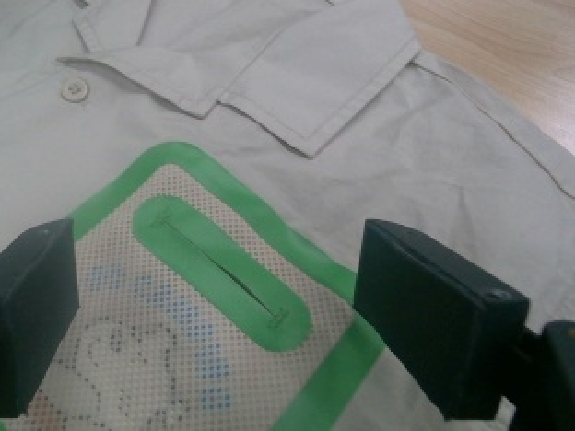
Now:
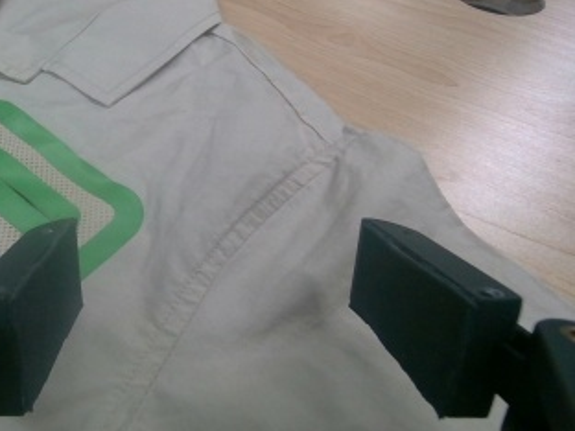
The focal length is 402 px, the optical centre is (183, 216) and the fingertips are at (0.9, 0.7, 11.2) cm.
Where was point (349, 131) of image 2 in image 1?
out of view
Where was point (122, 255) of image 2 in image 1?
[378, 374]
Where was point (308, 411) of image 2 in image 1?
out of view
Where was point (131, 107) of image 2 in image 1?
[339, 161]
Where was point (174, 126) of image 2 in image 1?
[401, 191]
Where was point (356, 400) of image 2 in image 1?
out of view
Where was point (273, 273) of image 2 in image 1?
out of view
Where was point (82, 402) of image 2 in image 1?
out of view
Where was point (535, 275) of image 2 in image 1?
out of view
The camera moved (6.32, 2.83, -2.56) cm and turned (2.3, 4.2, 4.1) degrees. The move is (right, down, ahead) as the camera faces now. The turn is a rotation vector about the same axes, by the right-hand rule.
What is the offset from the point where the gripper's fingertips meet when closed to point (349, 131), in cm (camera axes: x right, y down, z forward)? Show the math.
Match in image 1: out of view, so can't triangulate
Depth ~ 16.5 cm
Right of the camera = (x - centre x) * depth / focal length = (349 - 183) * 16.5 / 402 = 6.8 cm
Down from the camera = (y - centre y) * depth / focal length = (131 - 216) * 16.5 / 402 = -3.5 cm
From the fingertips = (right, down, depth) - fingertips = (6.8, -3.5, 16.5) - (0.9, 0.7, 11.2) = (5.9, -4.2, 5.3) cm
Between the fingers? no
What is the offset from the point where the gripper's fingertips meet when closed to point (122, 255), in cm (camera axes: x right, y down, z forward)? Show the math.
Match in image 1: (378, 374)
Lens distortion: small
With the camera's turn undone = (378, 374) rotated by (-2.3, -4.2, -4.1) degrees = (357, 374)
Parallax in x = 357 - 122 = 235 px
Pixels from centre = 357 - 183 = 174 px
Depth = (focal length * move right - pixels from centre * move ahead) / parallax = (402 * 6.32 - 174 * (-2.56)) / 235 = (2540.64 - (-445.44)) / 235 = 2986.08 / 235 = 12.7 cm
Right of the camera = (x - centre x) * depth / focal length = (122 - 183) * 12.7 / 402 = -1.9 cm
Down from the camera = (y - centre y) * depth / focal length = (255 - 216) * 12.7 / 402 = 1.2 cm
From the fingertips = (right, down, depth) - fingertips = (-1.9, 1.2, 12.7) - (0.9, 0.7, 11.2) = (-2.8, 0.5, 1.5) cm
Between the fingers? maybe
